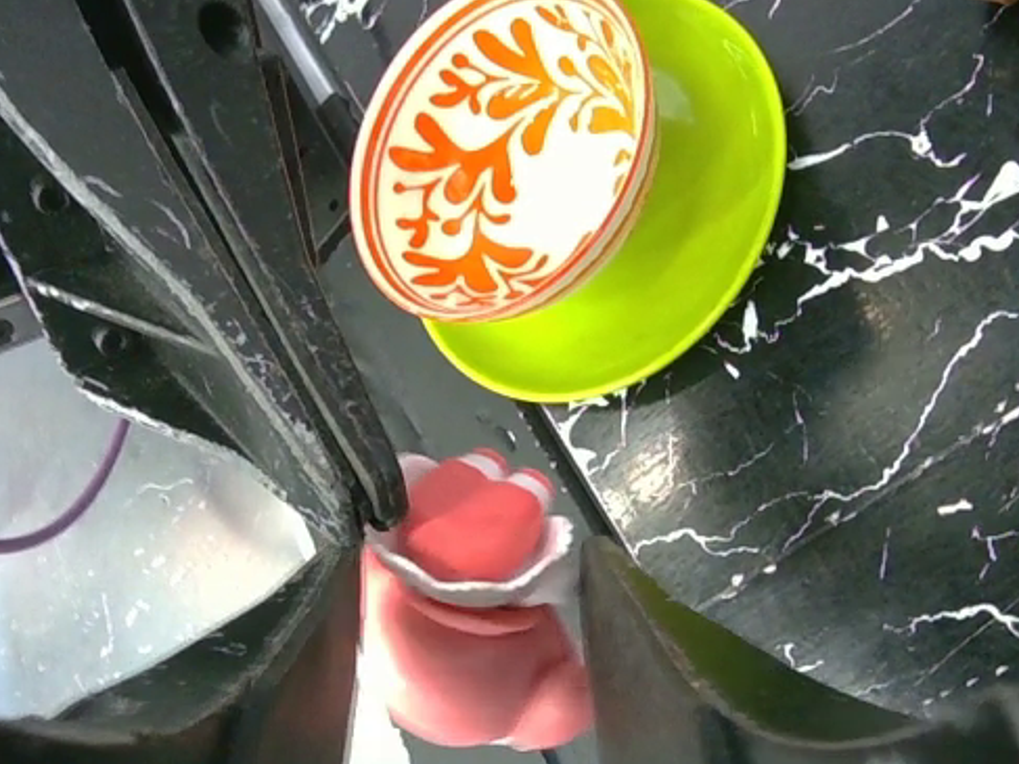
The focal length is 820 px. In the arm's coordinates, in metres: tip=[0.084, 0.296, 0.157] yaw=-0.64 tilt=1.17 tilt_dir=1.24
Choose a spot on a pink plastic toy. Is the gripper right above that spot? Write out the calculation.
Pink plastic toy: at (473, 666)
Going straight down, the gripper lands at: (471, 551)
Error right in the picture ~ 0.004 m
Error up in the picture ~ -0.020 m
Picture right, in the arm's axes = (cos(yaw), sin(yaw)) = (cos(-0.64), sin(-0.64)) = (0.802, -0.597)
Picture up, in the arm's axes = (-sin(yaw), cos(yaw)) = (0.597, 0.802)
Move = error right * picture right + error up * picture up = 0.004 * (0.802, -0.597) + (-0.020) * (0.597, 0.802) = (-0.009, -0.018) m
Target = tip + move = (0.084, 0.296) + (-0.009, -0.018) = (0.075, 0.278) m
Length of the move = sqrt((-0.009)**2 + (-0.018)**2) = 0.02012 m
Lined up (within 0.02 m)? 0.02012 >= 0.02, so no
